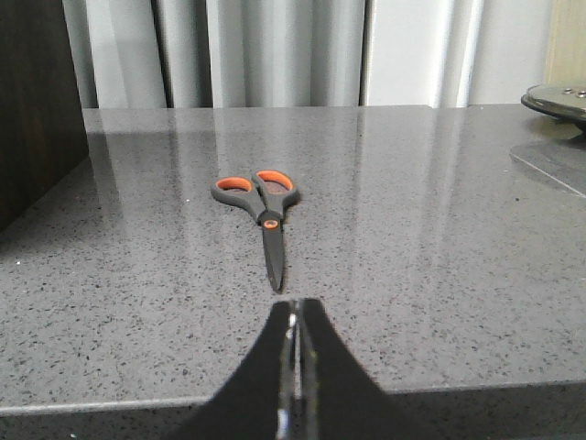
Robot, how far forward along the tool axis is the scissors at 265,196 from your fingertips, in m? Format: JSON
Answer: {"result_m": 0.275}
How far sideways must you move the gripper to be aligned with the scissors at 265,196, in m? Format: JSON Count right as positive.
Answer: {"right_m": -0.024}
